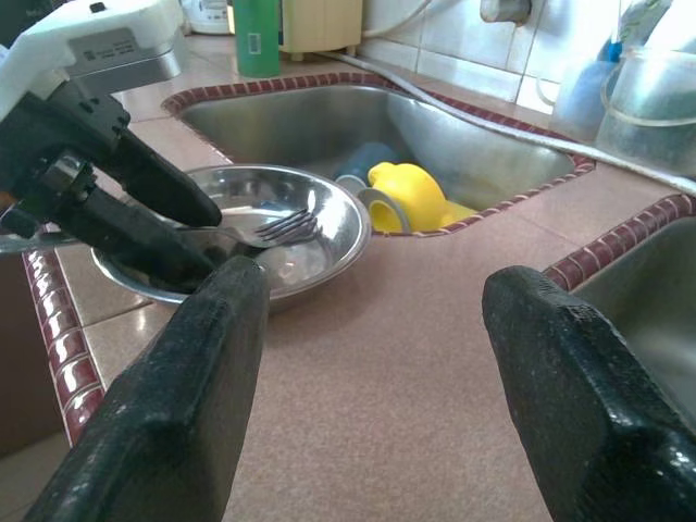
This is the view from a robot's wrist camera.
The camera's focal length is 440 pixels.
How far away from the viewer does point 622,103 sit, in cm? I'd say 39.3 centimeters.
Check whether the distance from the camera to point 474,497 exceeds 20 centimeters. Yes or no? no
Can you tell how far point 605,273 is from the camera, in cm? About 29.3 centimeters from the camera.
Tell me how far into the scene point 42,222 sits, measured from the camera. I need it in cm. It's 18.0 centimeters away.
